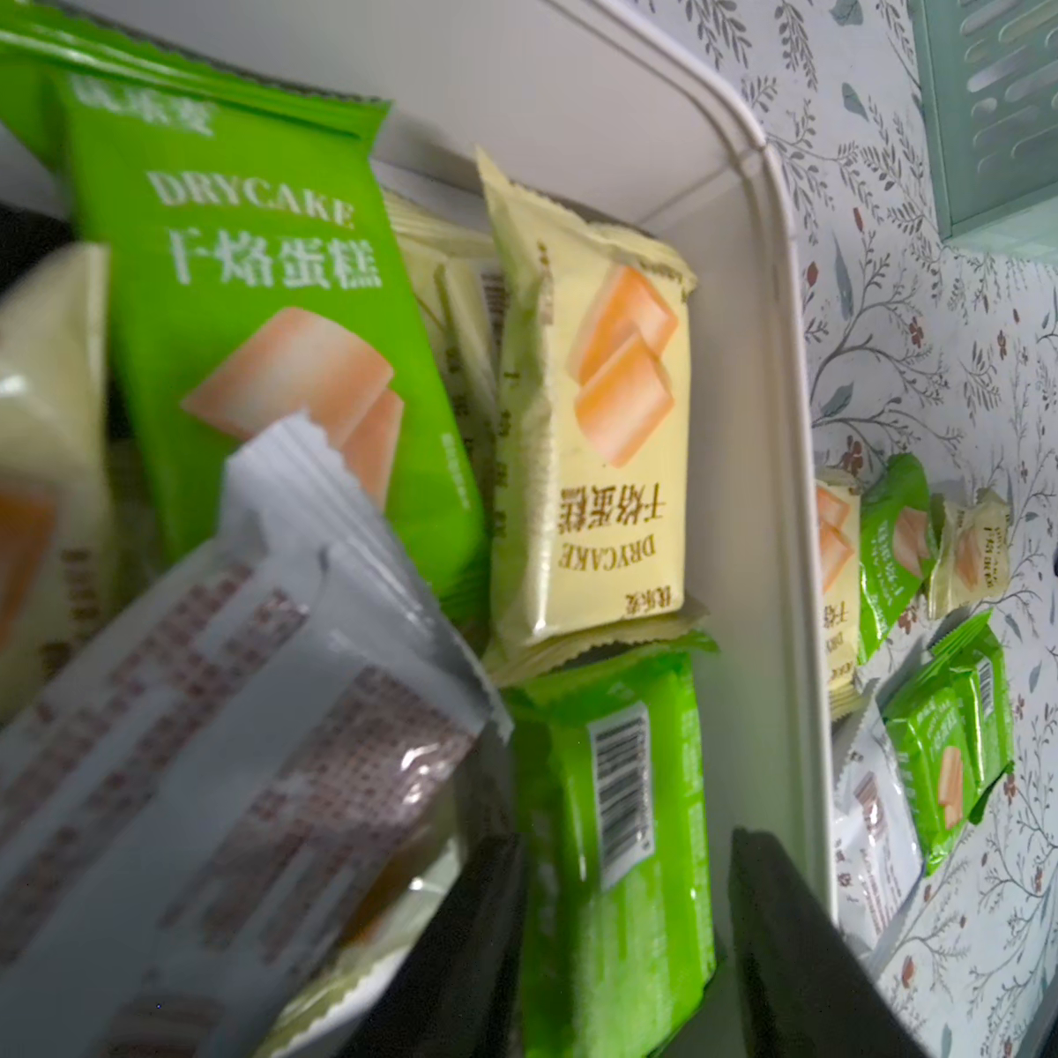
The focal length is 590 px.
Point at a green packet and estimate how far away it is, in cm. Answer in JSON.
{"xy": [617, 945], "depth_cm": 8.8}
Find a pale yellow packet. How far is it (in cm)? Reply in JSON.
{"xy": [594, 372], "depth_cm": 10.6}
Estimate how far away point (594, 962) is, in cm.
8.6
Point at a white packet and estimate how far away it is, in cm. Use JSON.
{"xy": [876, 846], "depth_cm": 21.1}
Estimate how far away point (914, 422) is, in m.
0.282
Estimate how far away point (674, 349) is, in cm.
12.2
